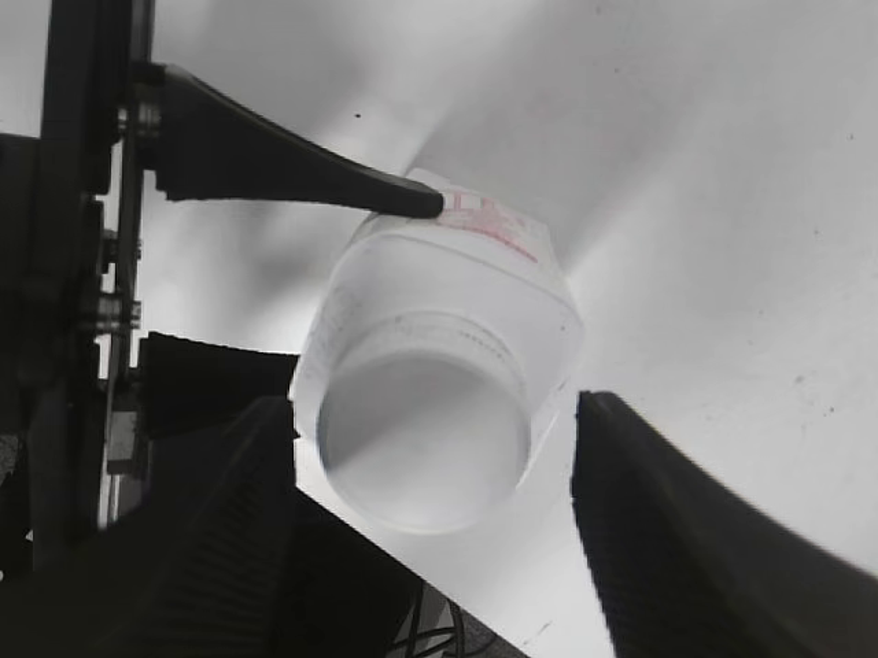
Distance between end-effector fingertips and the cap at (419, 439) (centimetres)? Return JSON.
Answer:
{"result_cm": 0.6}
